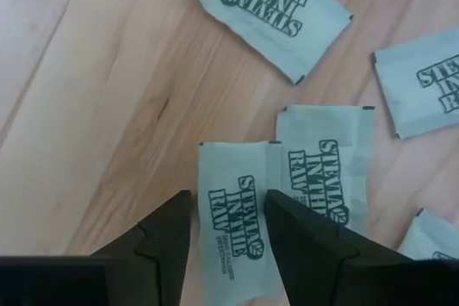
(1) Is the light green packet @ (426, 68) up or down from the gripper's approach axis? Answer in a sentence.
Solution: In the gripper frame, pointing straight at the light green packet @ (426, 68) requires the gripper to move up.
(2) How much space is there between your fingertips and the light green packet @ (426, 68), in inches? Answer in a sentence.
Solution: The straight-line distance between the gripper tips and the light green packet @ (426, 68) is 3.5 in.
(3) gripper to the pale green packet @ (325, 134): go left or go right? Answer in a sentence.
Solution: The pale green packet @ (325, 134) is positioned to the gripper's right.
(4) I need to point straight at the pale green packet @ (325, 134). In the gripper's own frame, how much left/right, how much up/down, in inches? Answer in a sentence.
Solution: The sideways and vertical offset from the gripper's axis to the pale green packet @ (325, 134) is 1.4 in to the right and 1.0 in up.
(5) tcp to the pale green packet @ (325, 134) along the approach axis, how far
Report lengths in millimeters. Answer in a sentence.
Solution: The pale green packet @ (325, 134) lies ahead of the gripper tips, along the gripper axis, by 7 mm.
